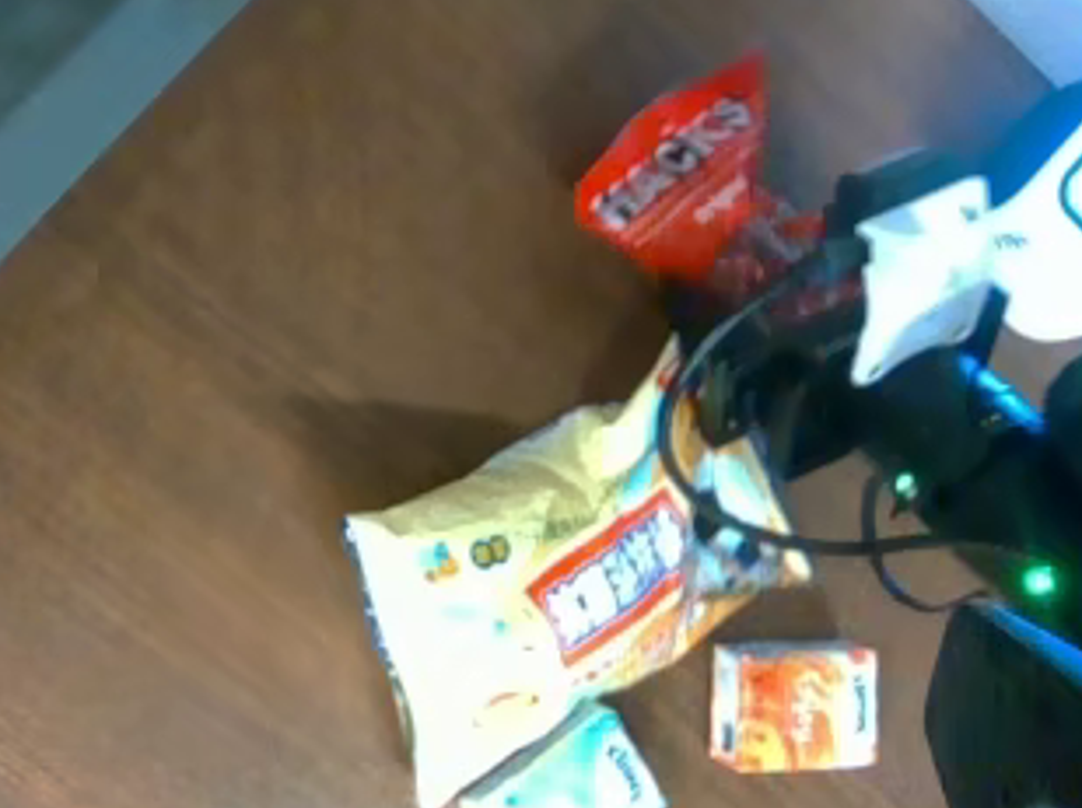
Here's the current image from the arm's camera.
Jaw opening for the orange box at (x=793, y=690)? Tell me briefly. -> Looks like 0.057m.
